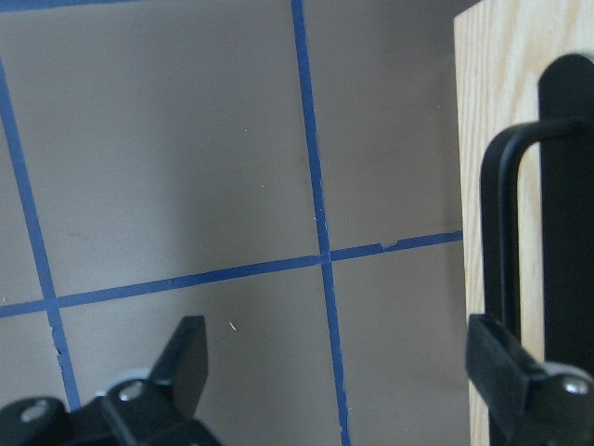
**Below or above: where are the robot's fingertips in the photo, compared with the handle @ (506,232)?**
Below.

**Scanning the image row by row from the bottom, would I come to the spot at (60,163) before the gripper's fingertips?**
No.

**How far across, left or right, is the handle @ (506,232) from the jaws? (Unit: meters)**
0.069 meters to the right.

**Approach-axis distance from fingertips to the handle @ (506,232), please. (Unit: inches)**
Around 0.9 inches.

